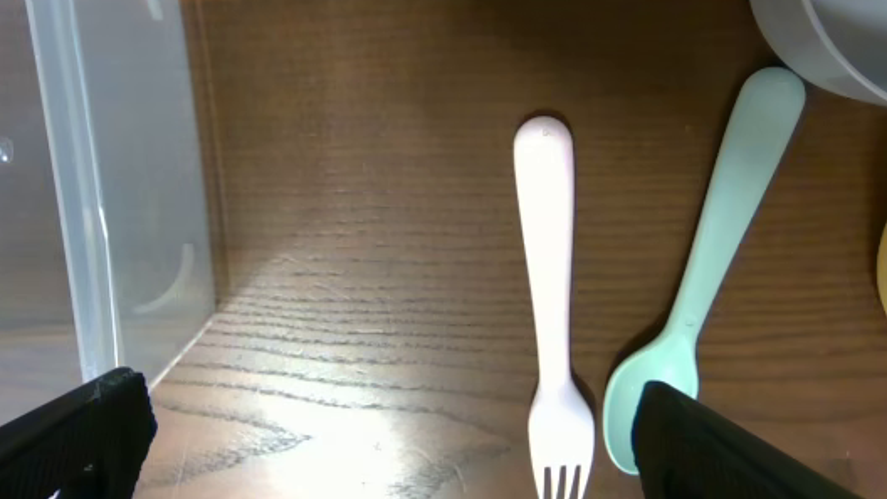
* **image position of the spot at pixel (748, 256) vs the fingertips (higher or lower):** Higher.
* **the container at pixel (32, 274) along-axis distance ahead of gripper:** 13.2 cm.
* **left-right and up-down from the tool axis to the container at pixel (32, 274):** 15.4 cm to the left, 4.8 cm down.
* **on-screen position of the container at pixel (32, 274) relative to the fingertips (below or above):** Above.
